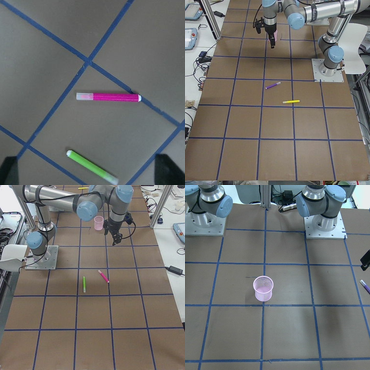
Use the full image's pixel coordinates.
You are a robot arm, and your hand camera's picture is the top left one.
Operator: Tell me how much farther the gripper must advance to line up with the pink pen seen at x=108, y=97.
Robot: 30.5 centimetres.
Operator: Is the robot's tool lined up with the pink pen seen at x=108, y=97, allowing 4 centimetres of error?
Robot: Nope.
